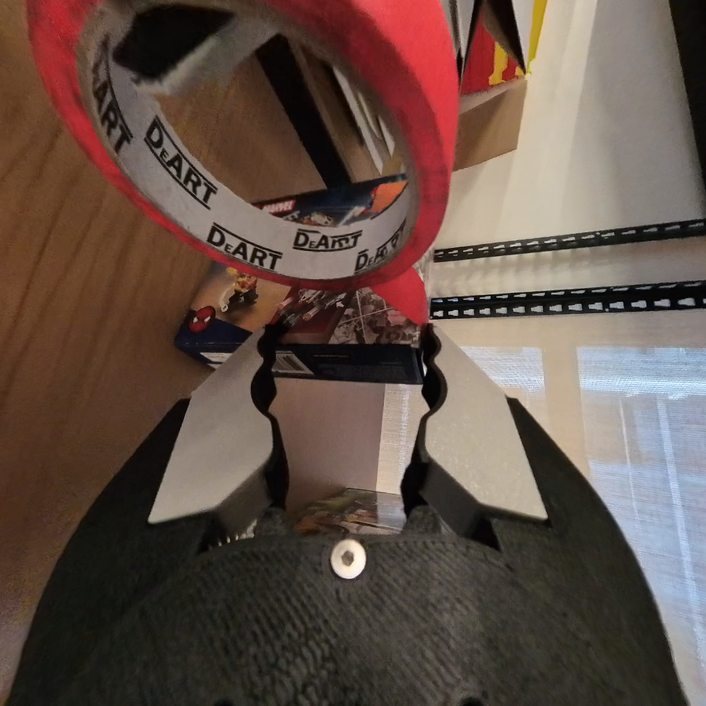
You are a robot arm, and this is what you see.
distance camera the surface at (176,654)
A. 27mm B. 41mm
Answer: B
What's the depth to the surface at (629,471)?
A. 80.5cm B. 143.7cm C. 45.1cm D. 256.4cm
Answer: C
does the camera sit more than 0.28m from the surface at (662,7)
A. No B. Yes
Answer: B
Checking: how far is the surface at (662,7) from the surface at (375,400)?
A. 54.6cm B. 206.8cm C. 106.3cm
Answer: C
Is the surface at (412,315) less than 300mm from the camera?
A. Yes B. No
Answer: A
